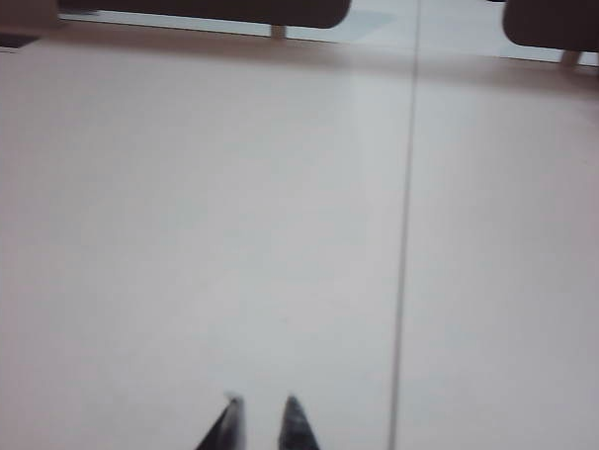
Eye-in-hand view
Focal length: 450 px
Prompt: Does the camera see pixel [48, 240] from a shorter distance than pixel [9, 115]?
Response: Yes

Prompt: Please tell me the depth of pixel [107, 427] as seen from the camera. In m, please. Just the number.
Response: 0.203

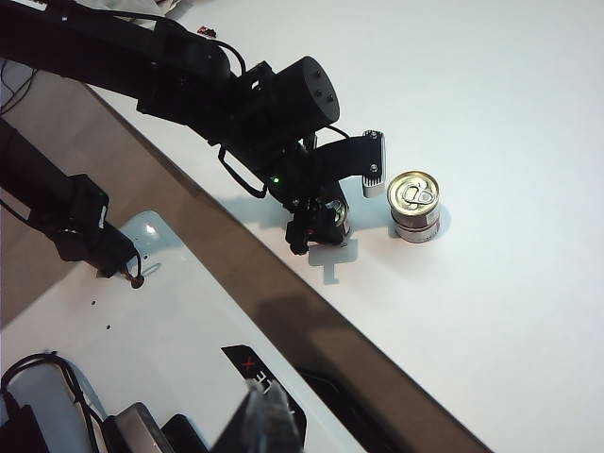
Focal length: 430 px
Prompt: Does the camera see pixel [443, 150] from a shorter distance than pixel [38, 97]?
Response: Yes

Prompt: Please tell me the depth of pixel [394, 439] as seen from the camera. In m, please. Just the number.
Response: 1.046

